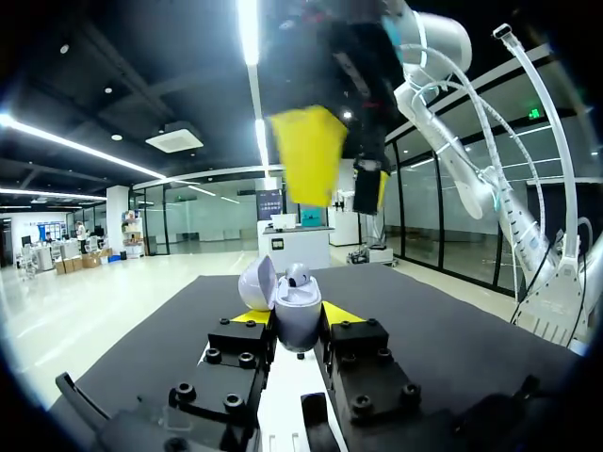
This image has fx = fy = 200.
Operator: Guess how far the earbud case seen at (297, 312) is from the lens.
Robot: 0.09m.
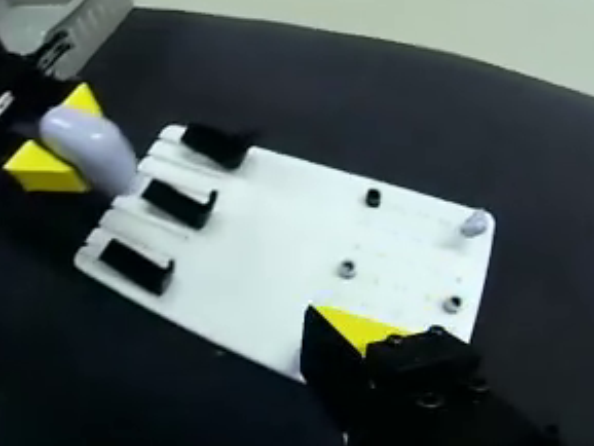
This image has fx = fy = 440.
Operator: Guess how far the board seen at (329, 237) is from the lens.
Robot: 0.32m.
